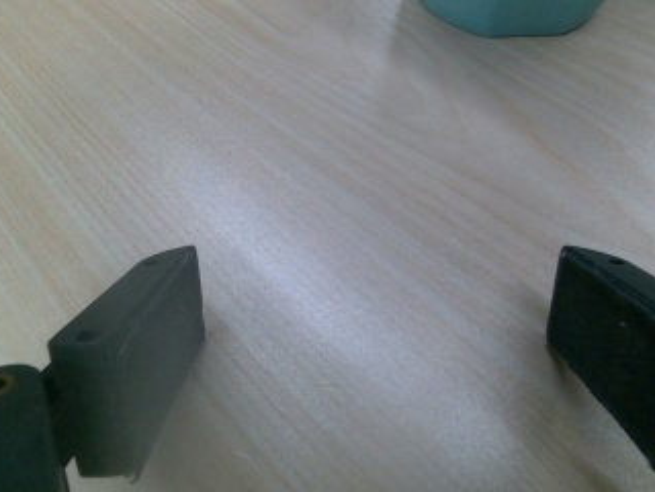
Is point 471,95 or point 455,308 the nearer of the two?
point 455,308

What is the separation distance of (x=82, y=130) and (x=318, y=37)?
82 millimetres

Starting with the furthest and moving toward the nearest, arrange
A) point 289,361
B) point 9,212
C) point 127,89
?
point 127,89 > point 9,212 > point 289,361

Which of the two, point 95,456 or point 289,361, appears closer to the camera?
point 95,456

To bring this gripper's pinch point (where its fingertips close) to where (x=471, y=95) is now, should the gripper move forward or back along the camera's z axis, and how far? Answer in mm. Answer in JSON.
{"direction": "forward", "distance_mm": 27}

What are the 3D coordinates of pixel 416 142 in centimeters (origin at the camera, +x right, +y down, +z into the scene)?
(2.6, -3.0, 13.0)

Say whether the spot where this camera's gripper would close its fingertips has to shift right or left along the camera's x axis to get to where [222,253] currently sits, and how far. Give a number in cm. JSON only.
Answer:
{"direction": "left", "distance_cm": 3.8}

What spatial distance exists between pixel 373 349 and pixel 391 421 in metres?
0.016

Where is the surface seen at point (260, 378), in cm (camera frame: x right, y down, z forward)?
(-1.5, 2.9, 9.9)

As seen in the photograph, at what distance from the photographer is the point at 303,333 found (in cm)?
10.3

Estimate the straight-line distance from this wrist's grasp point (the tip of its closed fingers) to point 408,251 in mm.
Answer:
11

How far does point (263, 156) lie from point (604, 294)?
0.302ft

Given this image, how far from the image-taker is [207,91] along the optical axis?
14.3cm

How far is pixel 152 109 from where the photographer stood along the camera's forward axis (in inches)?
5.48

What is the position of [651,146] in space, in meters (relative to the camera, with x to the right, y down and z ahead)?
(0.095, -0.029, 0.128)

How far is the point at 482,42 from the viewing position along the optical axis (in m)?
0.152

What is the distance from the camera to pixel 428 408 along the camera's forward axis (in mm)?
95

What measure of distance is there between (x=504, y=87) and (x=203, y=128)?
0.313 feet

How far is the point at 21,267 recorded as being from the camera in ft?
0.371

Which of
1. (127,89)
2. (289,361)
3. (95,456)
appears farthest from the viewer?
(127,89)

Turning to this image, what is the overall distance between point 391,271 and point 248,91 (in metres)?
0.076

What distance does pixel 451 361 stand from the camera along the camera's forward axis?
0.326 ft

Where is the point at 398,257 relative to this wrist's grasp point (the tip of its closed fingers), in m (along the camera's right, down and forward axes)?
(0.007, -0.004, 0.000)

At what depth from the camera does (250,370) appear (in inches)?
3.93

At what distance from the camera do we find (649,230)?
0.375 feet

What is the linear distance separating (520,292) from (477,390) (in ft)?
0.089
